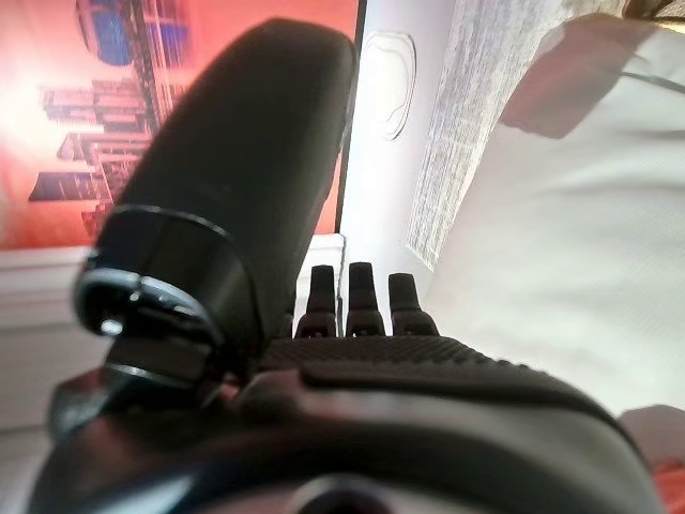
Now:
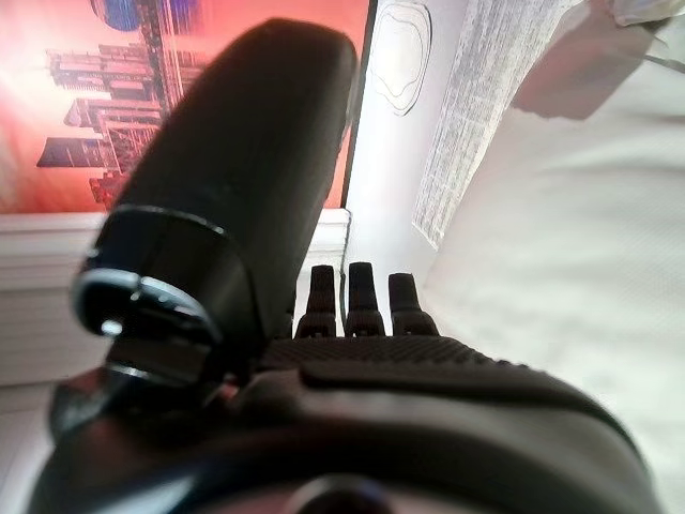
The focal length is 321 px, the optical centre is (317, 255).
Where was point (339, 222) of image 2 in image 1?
[334, 246]
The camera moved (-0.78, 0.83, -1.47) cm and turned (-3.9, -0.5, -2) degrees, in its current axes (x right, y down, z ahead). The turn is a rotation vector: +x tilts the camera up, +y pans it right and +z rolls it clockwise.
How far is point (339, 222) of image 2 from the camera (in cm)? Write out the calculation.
Same point in image 1: (334, 246)
Lens distortion: small
With the camera's turn undone = (334, 246) rotated by (3.9, 0.5, 2) degrees = (338, 225)
Shift in y = 225 - 222 = 3 px, too small to triangulate
Depth by eye ≈ 288.2 cm
